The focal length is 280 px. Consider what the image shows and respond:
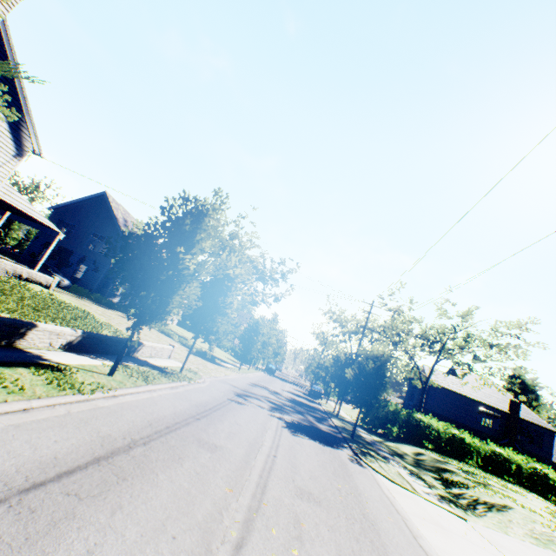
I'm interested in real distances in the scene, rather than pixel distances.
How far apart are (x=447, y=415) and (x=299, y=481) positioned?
3793cm

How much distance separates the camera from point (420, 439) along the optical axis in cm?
2698

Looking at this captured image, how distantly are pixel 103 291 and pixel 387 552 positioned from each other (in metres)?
32.5

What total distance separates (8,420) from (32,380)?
197cm

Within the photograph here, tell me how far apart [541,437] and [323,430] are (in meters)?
36.9

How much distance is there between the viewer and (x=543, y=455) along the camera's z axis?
34219 millimetres

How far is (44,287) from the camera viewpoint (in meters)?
20.3

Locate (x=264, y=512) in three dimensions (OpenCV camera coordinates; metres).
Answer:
(-0.26, 4.44, 5.28)

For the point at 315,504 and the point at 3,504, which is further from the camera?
the point at 315,504

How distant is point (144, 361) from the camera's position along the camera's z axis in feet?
46.0

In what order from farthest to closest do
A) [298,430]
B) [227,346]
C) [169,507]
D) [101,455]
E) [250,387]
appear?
[227,346], [250,387], [298,430], [101,455], [169,507]

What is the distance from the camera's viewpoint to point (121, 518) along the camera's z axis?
146 inches

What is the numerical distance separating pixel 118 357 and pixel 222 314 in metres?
6.31

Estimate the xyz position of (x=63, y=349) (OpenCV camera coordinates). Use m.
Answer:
(-7.75, 2.59, 10.05)

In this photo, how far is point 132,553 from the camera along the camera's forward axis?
325 cm

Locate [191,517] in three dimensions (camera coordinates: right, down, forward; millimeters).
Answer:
(-1335, 3696, 4293)

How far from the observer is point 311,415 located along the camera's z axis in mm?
20672

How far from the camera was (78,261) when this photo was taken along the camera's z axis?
101 ft

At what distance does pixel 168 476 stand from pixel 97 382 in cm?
449

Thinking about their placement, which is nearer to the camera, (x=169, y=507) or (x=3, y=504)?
(x=3, y=504)

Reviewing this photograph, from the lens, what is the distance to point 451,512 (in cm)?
1045

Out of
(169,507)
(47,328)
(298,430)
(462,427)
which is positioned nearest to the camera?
(169,507)
